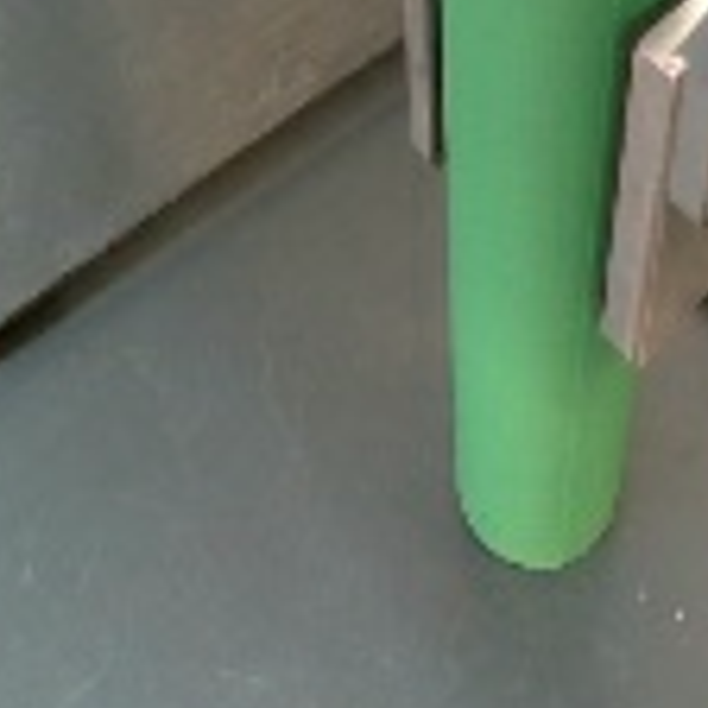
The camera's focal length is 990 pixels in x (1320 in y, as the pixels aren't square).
Does the camera see pixel (610, 116) at a greater distance than pixel (104, 369)?

No.

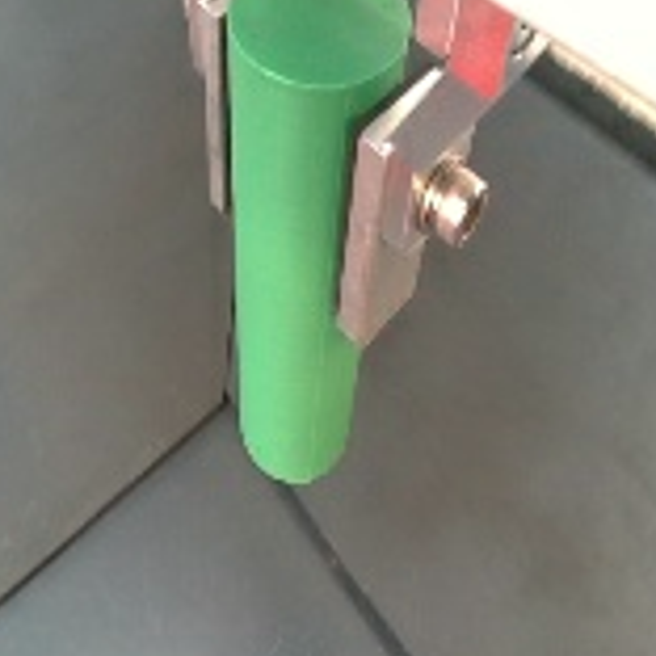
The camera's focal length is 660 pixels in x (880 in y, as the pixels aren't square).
Does the camera see pixel (384, 653) at a greater distance than pixel (250, 241)?

Yes.

